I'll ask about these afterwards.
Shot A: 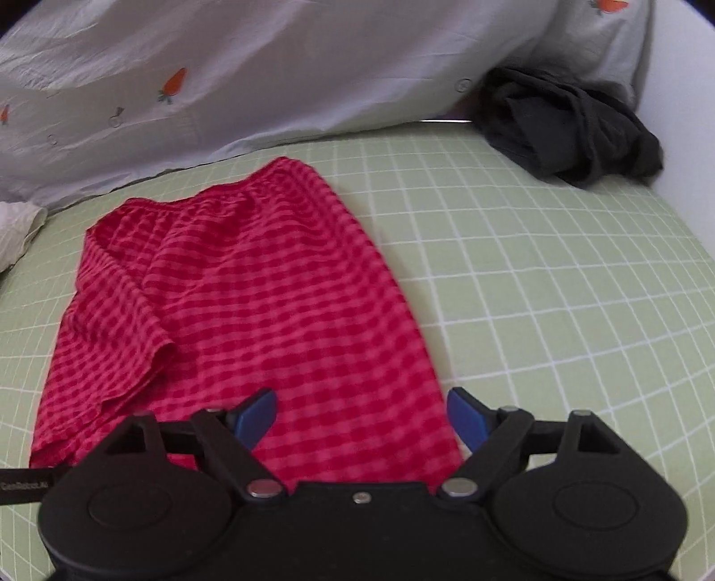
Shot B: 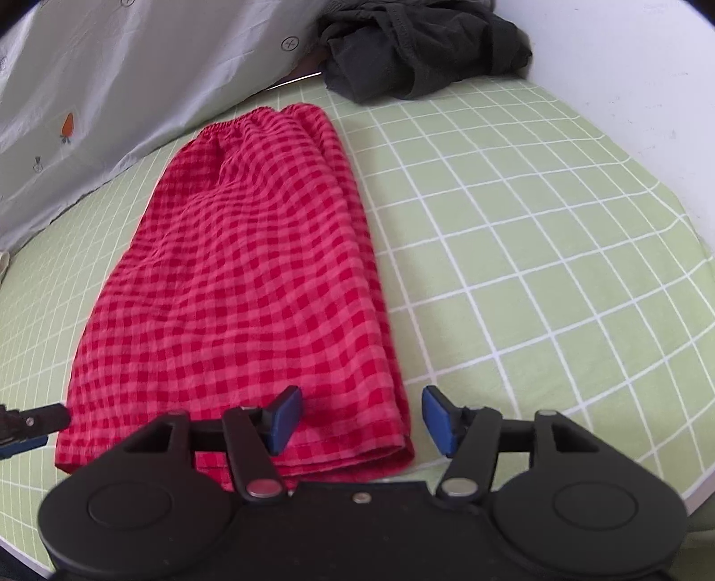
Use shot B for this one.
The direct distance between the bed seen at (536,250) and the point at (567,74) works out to 11.2 in.
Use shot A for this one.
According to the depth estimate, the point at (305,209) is 13.2 in from the camera.
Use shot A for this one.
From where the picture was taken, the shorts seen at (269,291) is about 10.7 in away.
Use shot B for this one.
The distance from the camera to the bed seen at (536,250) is 8.3 in.
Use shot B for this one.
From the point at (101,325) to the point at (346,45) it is 17.3 in.
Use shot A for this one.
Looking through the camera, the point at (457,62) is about 14.1 in away.
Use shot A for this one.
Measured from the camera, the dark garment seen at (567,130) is 13.2 in away.
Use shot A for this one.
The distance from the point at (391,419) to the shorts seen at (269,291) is 5.8 in.
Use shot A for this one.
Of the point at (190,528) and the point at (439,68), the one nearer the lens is the point at (190,528).
